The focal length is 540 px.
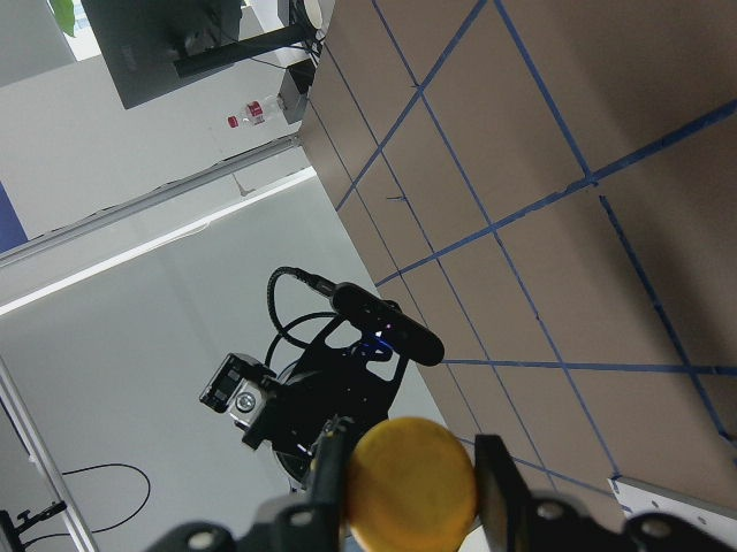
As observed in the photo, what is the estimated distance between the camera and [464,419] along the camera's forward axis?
53.49 inches

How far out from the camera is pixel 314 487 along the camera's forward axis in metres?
0.128

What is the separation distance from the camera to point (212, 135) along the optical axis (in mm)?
2624

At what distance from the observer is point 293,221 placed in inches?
106.06

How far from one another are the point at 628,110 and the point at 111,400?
8.080 feet

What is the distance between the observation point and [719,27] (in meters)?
0.404

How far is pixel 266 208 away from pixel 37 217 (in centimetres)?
101.8

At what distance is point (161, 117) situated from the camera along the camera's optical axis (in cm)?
258.2

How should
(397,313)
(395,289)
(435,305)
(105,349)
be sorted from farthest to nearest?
1. (105,349)
2. (395,289)
3. (435,305)
4. (397,313)

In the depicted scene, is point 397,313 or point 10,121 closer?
point 397,313

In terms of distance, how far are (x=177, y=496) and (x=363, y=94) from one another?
6.916ft

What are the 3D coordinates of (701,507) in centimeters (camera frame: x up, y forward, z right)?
(-29.4, 67.4, 41.9)

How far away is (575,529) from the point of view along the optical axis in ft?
0.349

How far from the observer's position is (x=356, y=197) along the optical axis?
4.294ft

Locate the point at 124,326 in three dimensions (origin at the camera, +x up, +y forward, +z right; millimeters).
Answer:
(-229, 2454, -1127)

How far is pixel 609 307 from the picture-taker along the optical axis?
0.669m

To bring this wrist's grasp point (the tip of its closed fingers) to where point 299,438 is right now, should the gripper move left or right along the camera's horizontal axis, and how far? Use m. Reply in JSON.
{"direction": "left", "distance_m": 0.049}

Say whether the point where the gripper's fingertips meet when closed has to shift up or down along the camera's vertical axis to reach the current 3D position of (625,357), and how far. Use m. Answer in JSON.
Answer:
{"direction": "down", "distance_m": 0.046}

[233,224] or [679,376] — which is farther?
[233,224]

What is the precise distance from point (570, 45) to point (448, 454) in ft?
1.679

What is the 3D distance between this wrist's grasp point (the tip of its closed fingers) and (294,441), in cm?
13.4

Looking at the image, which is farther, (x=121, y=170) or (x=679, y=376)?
(x=121, y=170)

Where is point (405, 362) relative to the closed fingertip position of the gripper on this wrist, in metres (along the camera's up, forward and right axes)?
(-0.002, 0.205, 0.012)

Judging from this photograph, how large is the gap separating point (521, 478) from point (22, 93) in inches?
117.55

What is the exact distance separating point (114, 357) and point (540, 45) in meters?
2.372

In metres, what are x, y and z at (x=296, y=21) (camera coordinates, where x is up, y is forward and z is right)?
(0.591, 1.239, -0.172)

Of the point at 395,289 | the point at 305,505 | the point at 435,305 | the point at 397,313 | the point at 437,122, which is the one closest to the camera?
the point at 305,505
